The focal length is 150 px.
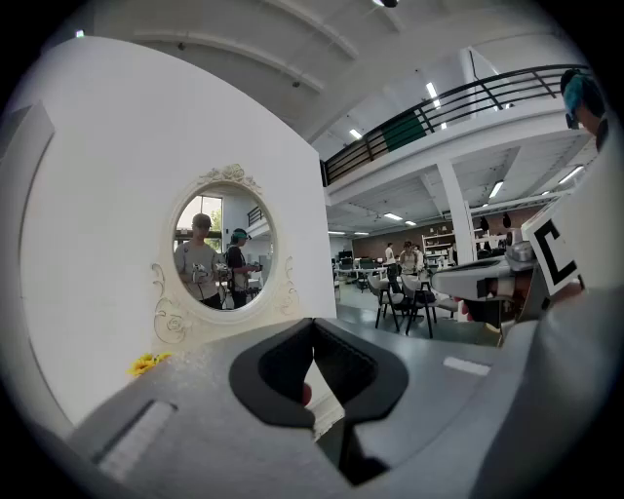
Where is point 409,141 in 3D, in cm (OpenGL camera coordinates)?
(180.3, 193.8, -205.0)

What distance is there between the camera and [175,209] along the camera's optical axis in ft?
1.427

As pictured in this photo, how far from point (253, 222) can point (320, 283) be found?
545 millimetres

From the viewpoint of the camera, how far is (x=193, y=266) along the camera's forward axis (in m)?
0.496

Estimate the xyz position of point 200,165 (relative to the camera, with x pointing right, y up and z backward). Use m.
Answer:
(-0.468, 0.353, -0.495)

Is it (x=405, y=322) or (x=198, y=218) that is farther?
(x=405, y=322)

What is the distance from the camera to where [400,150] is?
205.7cm

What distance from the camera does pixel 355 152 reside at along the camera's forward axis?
3002mm

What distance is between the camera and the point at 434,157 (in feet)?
5.538

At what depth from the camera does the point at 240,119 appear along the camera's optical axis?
0.631 metres

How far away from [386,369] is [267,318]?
2.313 feet

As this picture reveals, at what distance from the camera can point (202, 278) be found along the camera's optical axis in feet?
1.685

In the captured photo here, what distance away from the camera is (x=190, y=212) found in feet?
1.636

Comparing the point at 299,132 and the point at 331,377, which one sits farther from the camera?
the point at 299,132

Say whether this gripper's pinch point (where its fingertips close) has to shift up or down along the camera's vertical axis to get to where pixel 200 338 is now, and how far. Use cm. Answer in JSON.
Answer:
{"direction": "down", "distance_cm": 30.4}

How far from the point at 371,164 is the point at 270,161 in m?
2.553

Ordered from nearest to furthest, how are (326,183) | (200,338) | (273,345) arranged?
(273,345), (200,338), (326,183)

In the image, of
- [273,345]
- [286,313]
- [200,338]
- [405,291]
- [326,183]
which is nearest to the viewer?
[273,345]

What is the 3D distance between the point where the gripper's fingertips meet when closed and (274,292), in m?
0.618

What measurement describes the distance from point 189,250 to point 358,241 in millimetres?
5069

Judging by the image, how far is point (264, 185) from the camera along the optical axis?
27.96 inches

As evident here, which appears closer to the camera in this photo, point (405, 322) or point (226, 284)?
point (226, 284)

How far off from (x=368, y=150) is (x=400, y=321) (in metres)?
3.396

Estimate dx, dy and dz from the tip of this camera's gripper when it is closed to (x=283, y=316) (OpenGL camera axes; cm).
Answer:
(-14.5, -29.7, -59.3)

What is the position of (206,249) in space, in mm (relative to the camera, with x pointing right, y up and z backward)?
(-432, -10, -540)

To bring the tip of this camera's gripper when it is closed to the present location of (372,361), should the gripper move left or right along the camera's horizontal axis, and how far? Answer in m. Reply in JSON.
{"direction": "right", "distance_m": 0.021}

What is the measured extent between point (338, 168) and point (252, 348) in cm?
387.7
